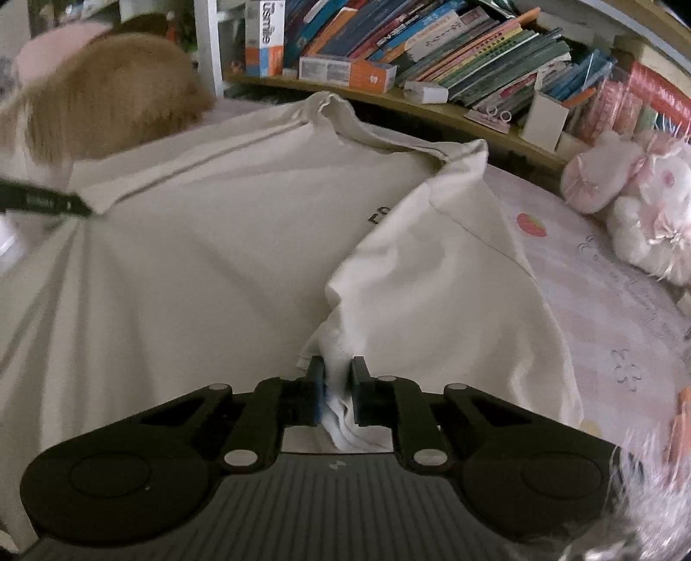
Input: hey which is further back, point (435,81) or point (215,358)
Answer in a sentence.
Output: For point (435,81) versus point (215,358), the deeper object is point (435,81).
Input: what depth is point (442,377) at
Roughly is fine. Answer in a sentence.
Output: From the viewpoint of this photo, point (442,377) is 150 millimeters away.
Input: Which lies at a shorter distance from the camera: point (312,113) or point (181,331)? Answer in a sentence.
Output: In the depth comparison of point (312,113) and point (181,331), the closer one is point (181,331).
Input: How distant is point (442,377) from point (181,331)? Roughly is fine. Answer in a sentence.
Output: A string stretched from point (181,331) to point (442,377) would measure 146 millimeters.
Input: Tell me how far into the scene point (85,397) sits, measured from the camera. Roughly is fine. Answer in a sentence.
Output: Point (85,397) sits 135 millimeters from the camera.
